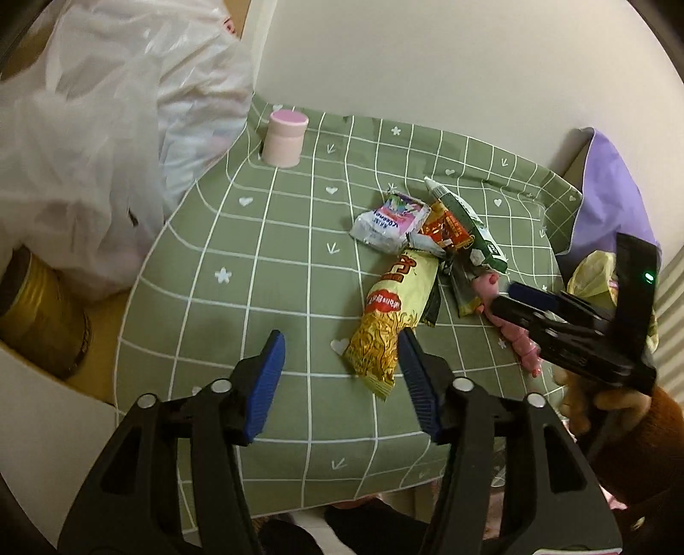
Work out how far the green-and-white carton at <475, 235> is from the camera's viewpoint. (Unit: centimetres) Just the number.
27.6
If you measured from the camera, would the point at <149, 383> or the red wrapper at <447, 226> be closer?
point at <149, 383>
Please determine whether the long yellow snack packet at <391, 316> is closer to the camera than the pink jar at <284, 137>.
yes
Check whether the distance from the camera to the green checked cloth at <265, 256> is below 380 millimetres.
yes
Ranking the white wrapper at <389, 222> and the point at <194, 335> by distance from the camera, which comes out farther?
white wrapper at <389, 222>
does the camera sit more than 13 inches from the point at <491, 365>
no
